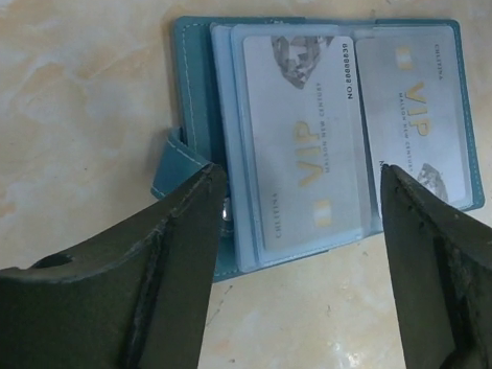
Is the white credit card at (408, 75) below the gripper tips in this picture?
No

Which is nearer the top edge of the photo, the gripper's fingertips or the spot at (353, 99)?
The spot at (353, 99)

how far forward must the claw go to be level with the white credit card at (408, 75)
0.077m

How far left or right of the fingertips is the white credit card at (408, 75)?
Right 0.053m

